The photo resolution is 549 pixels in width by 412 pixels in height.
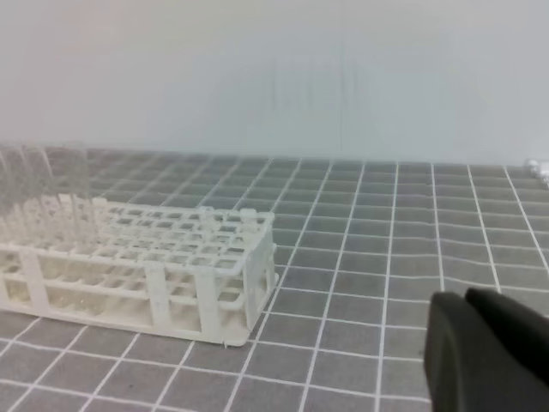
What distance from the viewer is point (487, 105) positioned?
72.3 cm

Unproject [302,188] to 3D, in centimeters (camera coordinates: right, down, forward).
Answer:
(5.0, -4.4, 70.2)

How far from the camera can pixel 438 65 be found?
2.345 ft

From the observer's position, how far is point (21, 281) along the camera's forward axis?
17.20 inches

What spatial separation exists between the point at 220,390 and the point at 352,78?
52.7 centimetres

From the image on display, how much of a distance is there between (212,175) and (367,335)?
41.5 cm

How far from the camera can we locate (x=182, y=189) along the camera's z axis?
0.71 m

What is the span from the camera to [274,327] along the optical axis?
42.2 cm

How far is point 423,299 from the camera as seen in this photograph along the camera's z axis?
17.82 inches

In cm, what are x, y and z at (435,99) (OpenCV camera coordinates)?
(23.8, -17.0, 73.5)

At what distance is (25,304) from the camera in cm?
44.8

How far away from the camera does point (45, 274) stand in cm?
42.7

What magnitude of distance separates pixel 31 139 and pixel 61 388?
67.8 centimetres

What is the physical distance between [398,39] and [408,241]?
12.31 inches

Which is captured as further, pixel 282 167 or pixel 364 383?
pixel 282 167

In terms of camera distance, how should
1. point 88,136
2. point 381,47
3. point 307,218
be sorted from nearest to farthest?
point 307,218
point 381,47
point 88,136

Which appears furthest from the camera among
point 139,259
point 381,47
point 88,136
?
point 88,136

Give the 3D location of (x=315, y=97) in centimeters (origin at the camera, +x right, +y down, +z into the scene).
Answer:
(7.4, -18.3, 77.5)

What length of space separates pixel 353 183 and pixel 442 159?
0.15 metres

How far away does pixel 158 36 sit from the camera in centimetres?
79.2

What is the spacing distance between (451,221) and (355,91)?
26.0 cm

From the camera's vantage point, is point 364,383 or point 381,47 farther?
point 381,47
